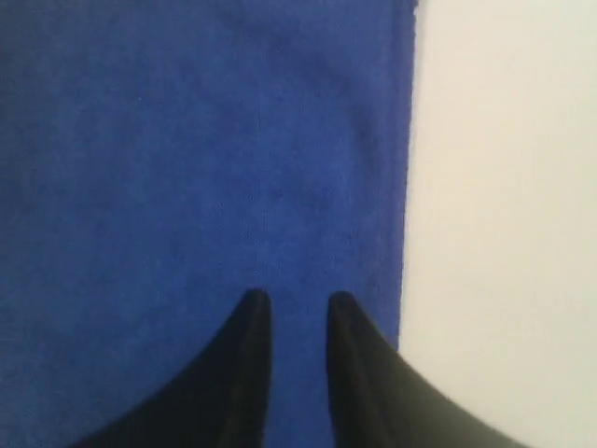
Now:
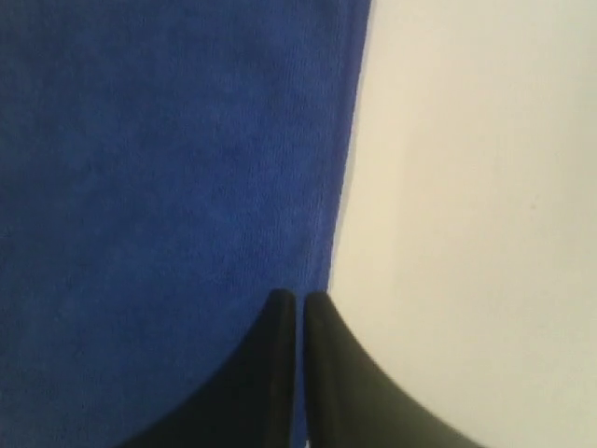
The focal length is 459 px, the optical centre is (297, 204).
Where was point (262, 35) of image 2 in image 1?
[309, 173]
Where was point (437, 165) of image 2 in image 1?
[510, 296]
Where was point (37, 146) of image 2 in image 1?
[93, 297]
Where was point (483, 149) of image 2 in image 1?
[562, 277]
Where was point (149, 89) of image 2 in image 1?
[199, 232]
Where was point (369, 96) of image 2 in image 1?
[427, 225]
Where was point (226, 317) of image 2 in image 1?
out of view
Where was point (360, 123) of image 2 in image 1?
[419, 254]
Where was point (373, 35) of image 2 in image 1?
[425, 163]
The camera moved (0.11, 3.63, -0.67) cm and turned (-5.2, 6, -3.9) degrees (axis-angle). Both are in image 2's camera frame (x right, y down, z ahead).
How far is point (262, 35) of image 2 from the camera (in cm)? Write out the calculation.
In image 1: (309, 173)
Lens distortion: small
Corrected for the turn = (309, 173) rotated by (5.2, -6, 3.9) degrees = (264, 130)
Disparity in y = 130 − 35 = 95 px
Pixels from centre = 130 − 204 = -74 px
Depth = (focal length × move down − pixels from centre × move ahead) ÷ disparity = (459 × 3.63 − (-74) × (-0.67)) ÷ 95 = (1666.17 − 49.58) ÷ 95 = 1616.59 ÷ 95 = 17.0 cm
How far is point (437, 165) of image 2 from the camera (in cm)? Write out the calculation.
In image 1: (510, 296)
Lens distortion: small
Corrected for the turn = (510, 296) rotated by (5.2, -6, 3.9) degrees = (447, 262)
Disparity in y = 262 − 165 = 97 px
Pixels from centre = 262 − 204 = 58 px
Depth = (focal length × move down − pixels from centre × move ahead) ÷ disparity = (459 × 3.63 − 58 × (-0.67)) ÷ 97 = (1666.17 − (-38.86)) ÷ 97 = 1705.03 ÷ 97 = 17.6 cm
